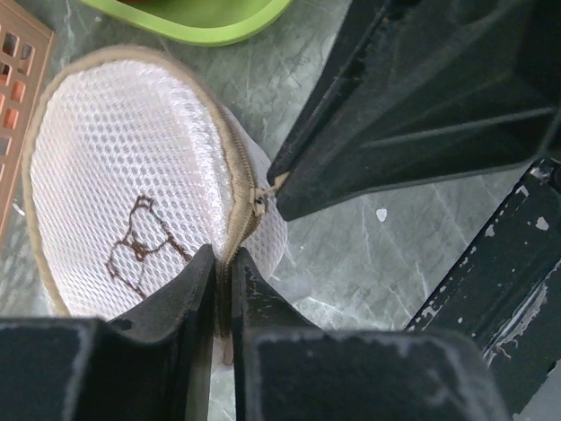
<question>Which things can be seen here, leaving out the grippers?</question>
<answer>white mesh bag, green dish, orange slotted basket, grey marbled surface</answer>
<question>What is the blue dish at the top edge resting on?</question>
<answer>The dish at the top edge is green, not blue, and it rests on a grey marbled surface.</answer>
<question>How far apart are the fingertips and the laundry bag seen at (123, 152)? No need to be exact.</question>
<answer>64 mm</answer>
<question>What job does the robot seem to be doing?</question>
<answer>working the zipper on a mesh bag</answer>
